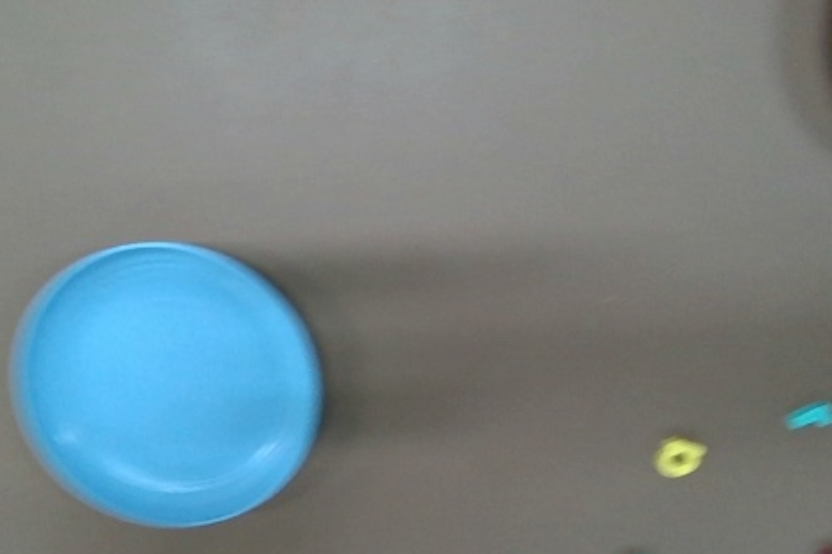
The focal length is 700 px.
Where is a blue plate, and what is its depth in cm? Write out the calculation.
Location: (169, 377)
Edges: (166, 244), (166, 526)
Span in the image = 526 - 244 = 282 px
Real span ≈ 19.6 cm
Distance from the camera = focal length * real span / span in the image = 700 * 19.6 / 282 = 48.7 cm
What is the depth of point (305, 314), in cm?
46.4
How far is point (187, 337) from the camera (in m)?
0.466
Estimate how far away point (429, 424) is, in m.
0.484
